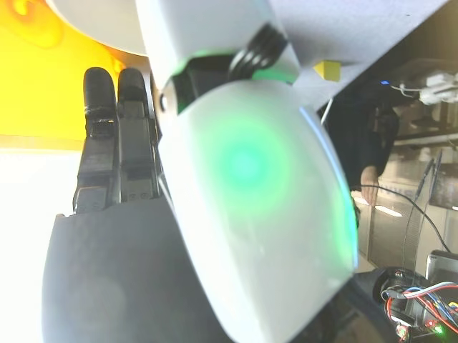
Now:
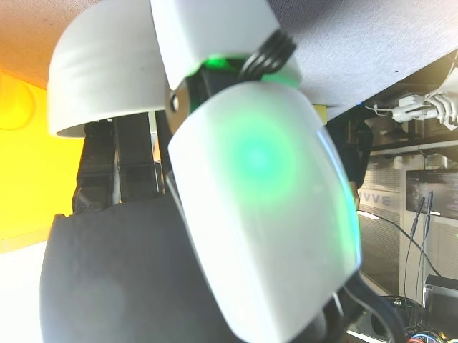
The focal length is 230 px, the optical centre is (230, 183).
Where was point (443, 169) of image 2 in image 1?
out of view
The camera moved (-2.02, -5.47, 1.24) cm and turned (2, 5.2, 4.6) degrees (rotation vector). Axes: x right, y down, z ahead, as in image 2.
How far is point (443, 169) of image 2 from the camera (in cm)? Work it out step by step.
In image 1: out of view, so can't triangulate
Depth by eye ≈ 77.4 cm
